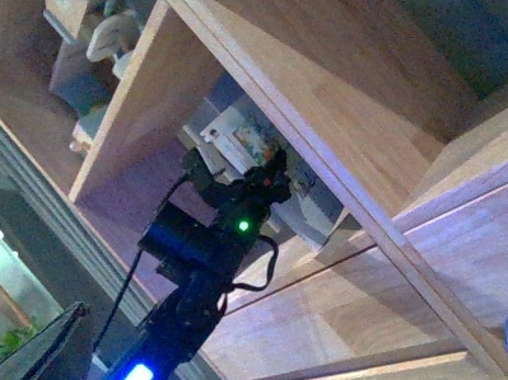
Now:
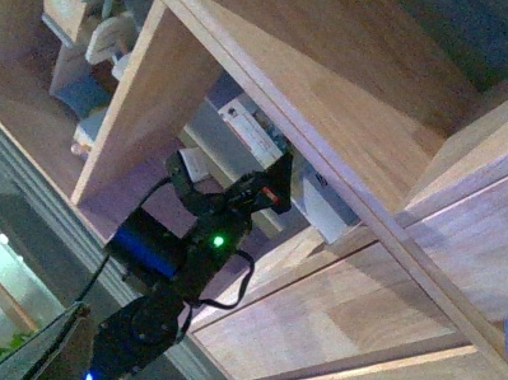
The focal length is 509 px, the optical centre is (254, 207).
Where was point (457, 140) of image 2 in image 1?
[457, 146]
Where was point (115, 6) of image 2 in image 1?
[117, 4]
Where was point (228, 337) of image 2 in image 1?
[223, 338]
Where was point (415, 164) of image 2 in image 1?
[415, 169]
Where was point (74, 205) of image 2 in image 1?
[71, 202]
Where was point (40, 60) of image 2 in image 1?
[40, 56]
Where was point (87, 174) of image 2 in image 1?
[85, 172]
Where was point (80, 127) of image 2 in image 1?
[79, 125]
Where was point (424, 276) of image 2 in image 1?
[421, 281]
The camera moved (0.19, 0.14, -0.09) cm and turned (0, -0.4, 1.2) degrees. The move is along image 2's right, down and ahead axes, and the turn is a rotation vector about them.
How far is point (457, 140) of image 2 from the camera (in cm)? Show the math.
Same point in image 1: (457, 146)
Lens distortion: small
With the camera's turn undone = (457, 146) rotated by (0, 0.4, -1.2) degrees = (460, 142)
Parallax in x = 460 - 457 = 3 px, too small to triangulate
Depth by eye: about 55.1 cm
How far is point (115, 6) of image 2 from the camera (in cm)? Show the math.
Same point in image 1: (117, 4)
Lens distortion: small
With the camera's turn undone = (117, 4) rotated by (0, 0.4, -1.2) degrees = (117, 7)
Parallax in x = 117 - 115 = 2 px, too small to triangulate
Depth by eye: about 71.1 cm
